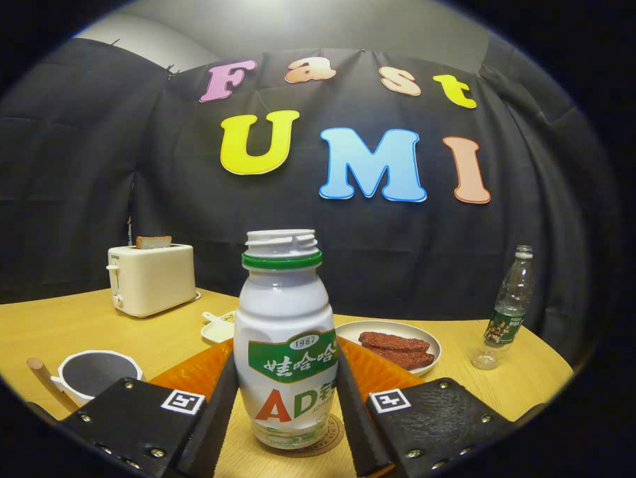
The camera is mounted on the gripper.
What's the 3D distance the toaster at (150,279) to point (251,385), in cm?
Roughly 39.8 cm in a straight line.
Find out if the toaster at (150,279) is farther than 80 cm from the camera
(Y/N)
N
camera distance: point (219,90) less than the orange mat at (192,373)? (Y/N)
N
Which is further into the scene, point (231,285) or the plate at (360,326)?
The more distant is point (231,285).
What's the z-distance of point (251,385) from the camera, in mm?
91 mm from the camera.
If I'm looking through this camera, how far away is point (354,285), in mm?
Close to 658 mm.
